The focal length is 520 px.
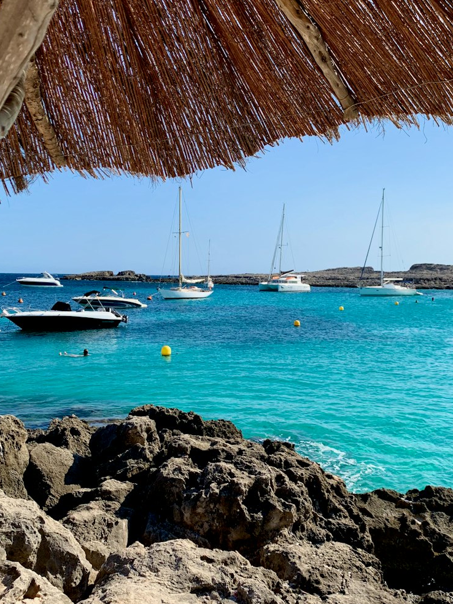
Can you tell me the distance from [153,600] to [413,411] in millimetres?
11164

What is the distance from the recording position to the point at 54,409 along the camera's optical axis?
12.1 meters

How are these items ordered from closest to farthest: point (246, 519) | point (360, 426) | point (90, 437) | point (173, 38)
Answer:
point (173, 38) → point (246, 519) → point (90, 437) → point (360, 426)

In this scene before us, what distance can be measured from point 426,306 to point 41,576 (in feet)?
164

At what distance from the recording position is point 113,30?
2.50 metres

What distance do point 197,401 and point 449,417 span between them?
5.94 metres

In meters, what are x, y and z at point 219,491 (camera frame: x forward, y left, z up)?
(3.91, 0.05, -1.41)

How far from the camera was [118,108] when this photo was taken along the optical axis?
2.71m

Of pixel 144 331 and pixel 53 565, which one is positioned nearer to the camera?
pixel 53 565

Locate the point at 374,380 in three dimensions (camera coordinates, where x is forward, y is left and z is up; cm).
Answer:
(1587, -453, -240)

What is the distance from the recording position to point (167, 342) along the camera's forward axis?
78.5 ft

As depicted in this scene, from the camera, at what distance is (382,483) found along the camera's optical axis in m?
7.88

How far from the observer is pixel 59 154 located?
284 centimetres

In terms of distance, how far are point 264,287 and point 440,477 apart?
6150cm

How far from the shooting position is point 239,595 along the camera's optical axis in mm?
2643

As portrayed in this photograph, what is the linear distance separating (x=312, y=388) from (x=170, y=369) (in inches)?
208

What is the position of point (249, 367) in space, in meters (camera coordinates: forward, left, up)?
(17.72, -0.79, -2.23)

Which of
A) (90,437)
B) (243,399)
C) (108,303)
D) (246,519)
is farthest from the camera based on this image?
(108,303)

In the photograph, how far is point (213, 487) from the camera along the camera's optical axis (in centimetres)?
394

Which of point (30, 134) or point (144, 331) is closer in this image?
point (30, 134)

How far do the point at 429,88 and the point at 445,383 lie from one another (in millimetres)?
15294

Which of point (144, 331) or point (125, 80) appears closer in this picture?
point (125, 80)

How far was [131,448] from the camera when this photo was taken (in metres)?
5.56
